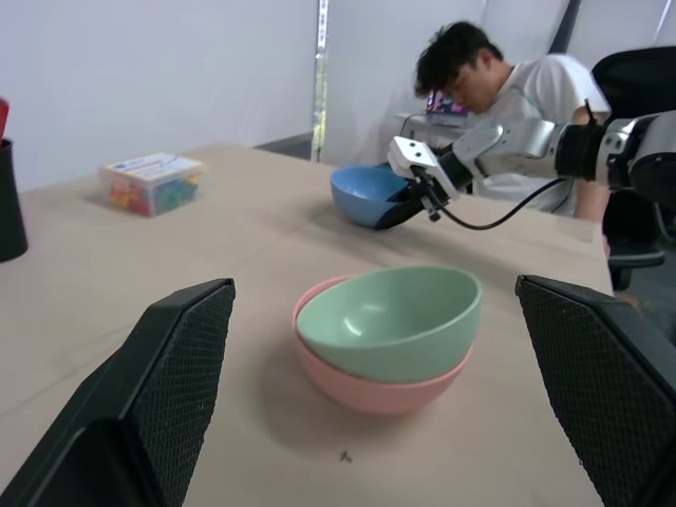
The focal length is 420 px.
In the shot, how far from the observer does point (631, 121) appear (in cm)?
38.5

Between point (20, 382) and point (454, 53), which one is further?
point (454, 53)

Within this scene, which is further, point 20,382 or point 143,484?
point 20,382

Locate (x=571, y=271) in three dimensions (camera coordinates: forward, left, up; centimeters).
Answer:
(50.9, -28.8, -2.2)

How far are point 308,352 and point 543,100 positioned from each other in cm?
104.0

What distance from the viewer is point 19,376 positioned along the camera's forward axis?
308 millimetres

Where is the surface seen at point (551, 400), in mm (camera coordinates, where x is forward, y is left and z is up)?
(88, -46, -31)

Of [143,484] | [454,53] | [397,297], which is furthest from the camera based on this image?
[454,53]

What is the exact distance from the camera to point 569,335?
3.12 inches

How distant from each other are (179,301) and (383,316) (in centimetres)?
29.4

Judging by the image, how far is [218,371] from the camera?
0.298ft

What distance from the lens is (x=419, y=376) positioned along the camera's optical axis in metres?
0.257

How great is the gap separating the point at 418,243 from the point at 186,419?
50.3cm

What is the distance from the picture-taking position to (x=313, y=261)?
1.635 feet

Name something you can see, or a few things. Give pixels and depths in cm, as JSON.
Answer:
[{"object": "small round salmon-pink plastic bowl", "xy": [359, 385], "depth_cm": 26.0}]

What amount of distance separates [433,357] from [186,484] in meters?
0.202

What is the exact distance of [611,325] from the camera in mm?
69

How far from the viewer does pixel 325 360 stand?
270 mm
